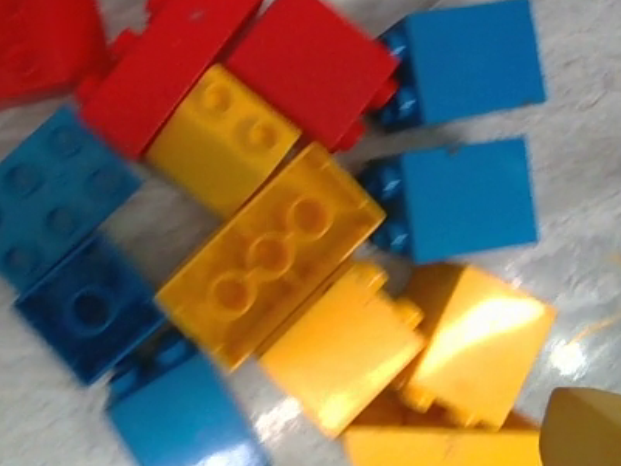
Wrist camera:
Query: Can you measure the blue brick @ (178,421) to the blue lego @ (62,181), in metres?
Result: They're about 0.074m apart.
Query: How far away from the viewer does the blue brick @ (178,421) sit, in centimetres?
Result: I'd say 16.4cm.
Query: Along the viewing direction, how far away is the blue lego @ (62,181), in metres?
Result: About 0.173m.
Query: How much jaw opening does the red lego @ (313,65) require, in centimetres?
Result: Just about 4.0cm.
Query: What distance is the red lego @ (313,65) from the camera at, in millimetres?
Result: 168mm or so.
